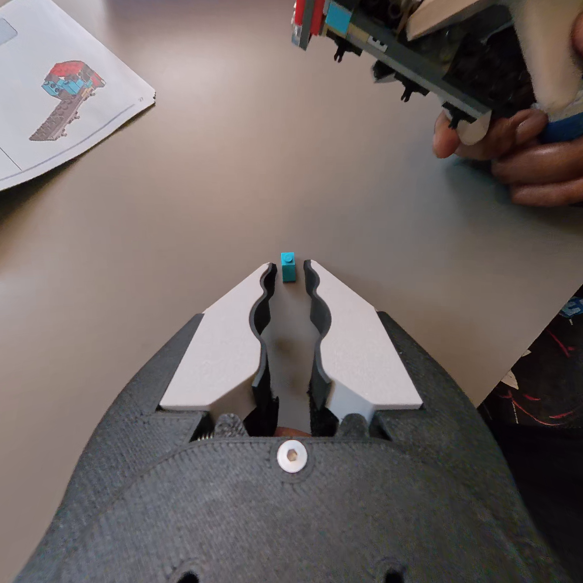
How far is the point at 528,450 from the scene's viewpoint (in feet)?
0.52

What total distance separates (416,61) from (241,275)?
4.97 inches

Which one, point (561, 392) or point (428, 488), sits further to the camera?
point (561, 392)

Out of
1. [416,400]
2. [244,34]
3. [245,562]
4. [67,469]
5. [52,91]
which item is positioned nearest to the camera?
[245,562]

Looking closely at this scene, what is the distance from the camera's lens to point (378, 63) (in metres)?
0.10

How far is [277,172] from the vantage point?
0.555 feet

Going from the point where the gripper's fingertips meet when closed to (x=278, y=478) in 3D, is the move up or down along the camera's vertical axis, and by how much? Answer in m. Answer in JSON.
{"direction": "down", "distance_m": 0.052}

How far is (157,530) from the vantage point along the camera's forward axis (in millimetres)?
41

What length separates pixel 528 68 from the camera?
0.09 metres

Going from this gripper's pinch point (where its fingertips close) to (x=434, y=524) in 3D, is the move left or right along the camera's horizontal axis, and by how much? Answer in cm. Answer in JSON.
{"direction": "right", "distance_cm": 2.4}

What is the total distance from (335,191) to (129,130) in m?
0.15

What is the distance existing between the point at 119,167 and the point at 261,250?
11.0 centimetres

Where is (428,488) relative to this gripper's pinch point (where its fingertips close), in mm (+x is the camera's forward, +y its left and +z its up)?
(-107, -25, -53)

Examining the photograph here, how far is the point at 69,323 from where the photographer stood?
0.14 meters

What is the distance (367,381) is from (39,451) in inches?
6.98

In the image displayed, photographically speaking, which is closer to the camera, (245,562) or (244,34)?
(245,562)

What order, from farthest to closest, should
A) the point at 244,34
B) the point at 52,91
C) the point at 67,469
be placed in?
1. the point at 244,34
2. the point at 52,91
3. the point at 67,469

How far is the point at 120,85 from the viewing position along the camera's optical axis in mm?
172

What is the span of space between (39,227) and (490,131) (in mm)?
275

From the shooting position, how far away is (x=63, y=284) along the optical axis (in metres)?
0.15

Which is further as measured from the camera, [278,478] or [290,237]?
[290,237]

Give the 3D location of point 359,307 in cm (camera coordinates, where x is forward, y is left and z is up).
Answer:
(9.7, -2.7, -0.6)

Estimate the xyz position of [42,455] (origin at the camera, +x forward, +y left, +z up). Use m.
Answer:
(0.130, 0.132, -0.087)

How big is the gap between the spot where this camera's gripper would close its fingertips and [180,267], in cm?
7.0

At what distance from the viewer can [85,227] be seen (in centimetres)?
15.4

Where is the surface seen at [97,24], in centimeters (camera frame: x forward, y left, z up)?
(18.1, 14.4, 19.8)
